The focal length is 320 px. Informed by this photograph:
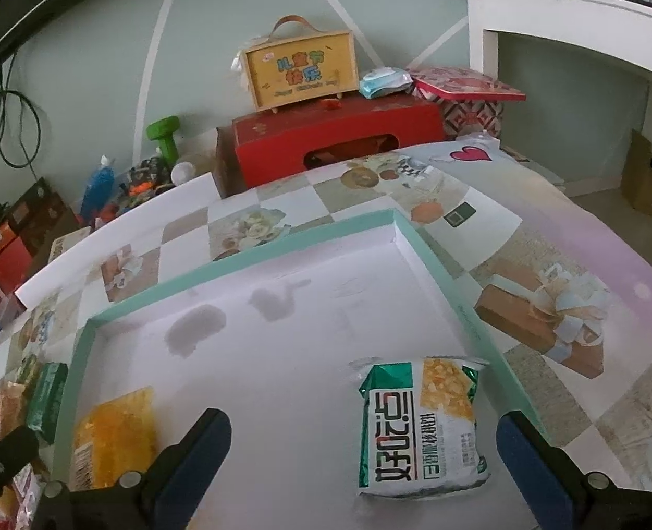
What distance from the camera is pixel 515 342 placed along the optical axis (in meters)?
0.161

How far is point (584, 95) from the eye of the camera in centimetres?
73.8

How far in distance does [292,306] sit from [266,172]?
285 mm

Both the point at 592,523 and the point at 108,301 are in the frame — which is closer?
the point at 592,523

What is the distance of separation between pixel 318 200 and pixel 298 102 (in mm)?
371

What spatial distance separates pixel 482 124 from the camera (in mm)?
557

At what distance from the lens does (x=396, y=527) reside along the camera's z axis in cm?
10.5

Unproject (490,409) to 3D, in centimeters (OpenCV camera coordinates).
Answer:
(8.4, 7.2, 13.6)

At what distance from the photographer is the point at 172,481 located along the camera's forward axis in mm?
61

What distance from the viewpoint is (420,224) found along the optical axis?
26.6 cm

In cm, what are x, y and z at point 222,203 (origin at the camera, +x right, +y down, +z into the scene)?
(-12.4, -7.5, 36.6)

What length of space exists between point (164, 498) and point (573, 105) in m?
1.281

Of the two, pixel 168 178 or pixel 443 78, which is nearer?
pixel 443 78

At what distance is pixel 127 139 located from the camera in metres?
0.567

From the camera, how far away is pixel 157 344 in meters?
0.228

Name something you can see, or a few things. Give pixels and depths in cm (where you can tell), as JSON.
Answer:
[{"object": "handle", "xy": [292, 18]}, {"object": "red box", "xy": [340, 132], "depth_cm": 45.6}]

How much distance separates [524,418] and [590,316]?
10.6 centimetres

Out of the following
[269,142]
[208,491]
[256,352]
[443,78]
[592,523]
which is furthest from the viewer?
[443,78]
